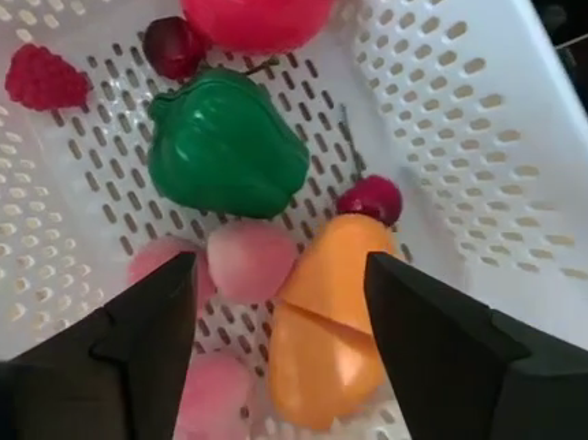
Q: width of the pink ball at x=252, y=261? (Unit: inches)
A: 1.2 inches or so.
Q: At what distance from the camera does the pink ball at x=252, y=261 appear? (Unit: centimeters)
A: 15.2 centimeters from the camera.
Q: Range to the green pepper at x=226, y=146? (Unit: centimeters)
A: The depth is 13.7 centimeters.
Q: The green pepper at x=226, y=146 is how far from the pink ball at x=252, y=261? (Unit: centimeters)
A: Just about 4.1 centimeters.
